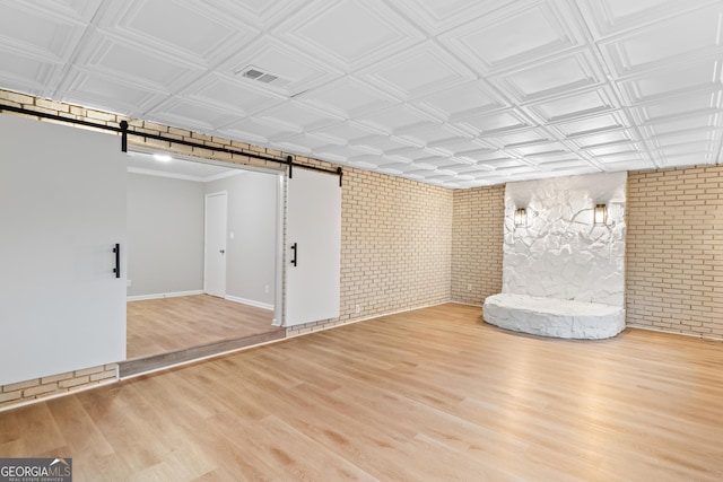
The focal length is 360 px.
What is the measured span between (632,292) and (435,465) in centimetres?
552

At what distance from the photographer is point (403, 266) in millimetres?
6969

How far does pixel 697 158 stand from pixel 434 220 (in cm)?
420

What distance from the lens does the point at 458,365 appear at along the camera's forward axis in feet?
13.2

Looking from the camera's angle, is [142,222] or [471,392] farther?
[142,222]

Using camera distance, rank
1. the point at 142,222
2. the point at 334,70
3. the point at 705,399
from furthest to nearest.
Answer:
the point at 142,222, the point at 705,399, the point at 334,70

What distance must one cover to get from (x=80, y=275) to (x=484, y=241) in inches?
269

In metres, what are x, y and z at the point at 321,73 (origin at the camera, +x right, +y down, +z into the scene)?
(-0.29, -1.21, 2.57)

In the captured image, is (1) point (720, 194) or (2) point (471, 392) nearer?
(2) point (471, 392)

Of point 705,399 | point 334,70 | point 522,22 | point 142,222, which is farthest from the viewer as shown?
point 142,222

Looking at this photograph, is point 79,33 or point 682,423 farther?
point 682,423

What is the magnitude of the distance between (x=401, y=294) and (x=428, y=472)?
4844mm

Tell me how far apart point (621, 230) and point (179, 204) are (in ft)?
27.7

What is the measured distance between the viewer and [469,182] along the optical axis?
7105 mm

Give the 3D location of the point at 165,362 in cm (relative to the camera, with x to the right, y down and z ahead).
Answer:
(-213, 133, 386)

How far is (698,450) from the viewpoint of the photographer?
7.84 feet

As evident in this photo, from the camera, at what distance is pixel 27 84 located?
9.16ft

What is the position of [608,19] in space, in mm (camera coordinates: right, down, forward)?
(1319, -1183, 1898)

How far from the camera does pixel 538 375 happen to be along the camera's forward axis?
12.3 ft

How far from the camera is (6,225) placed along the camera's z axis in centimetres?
288

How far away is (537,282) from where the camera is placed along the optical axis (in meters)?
6.62

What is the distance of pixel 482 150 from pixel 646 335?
3876 millimetres

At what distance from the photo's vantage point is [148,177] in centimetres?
731
